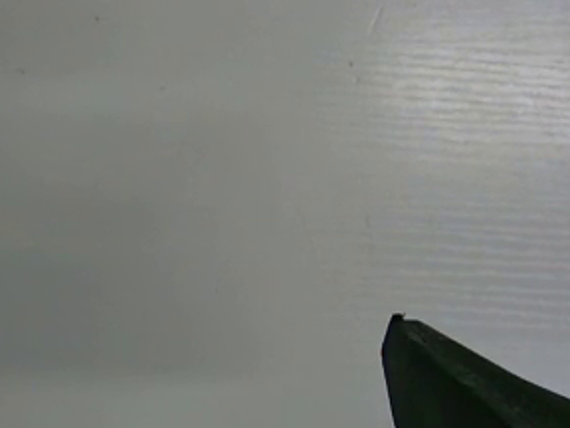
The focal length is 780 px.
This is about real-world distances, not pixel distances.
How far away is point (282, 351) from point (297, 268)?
3.3 centimetres

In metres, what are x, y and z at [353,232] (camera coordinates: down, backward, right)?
(0.007, -0.285, 0.024)

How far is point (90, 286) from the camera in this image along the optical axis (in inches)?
11.19

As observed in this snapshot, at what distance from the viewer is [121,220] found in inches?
11.05

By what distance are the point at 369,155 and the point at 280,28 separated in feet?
0.178

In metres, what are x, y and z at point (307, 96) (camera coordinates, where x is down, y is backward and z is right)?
(-0.041, -0.276, 0.007)

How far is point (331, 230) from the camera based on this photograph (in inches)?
11.20

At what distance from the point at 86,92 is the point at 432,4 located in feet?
0.405

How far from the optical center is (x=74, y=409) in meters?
0.292

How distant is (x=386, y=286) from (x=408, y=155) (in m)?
0.048

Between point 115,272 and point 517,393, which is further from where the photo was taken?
point 115,272

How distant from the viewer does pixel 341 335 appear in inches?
11.48

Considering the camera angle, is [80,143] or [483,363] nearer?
[483,363]

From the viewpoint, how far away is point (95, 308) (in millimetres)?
286

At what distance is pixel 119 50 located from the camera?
0.270 meters

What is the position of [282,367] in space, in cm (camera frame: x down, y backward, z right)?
(5.8, -29.3, -0.2)

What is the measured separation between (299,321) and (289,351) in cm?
1.2

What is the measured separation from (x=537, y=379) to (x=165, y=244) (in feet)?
0.481

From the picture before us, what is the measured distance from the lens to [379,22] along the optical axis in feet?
0.896

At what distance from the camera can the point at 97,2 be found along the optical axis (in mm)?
267

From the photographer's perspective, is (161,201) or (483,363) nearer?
(483,363)
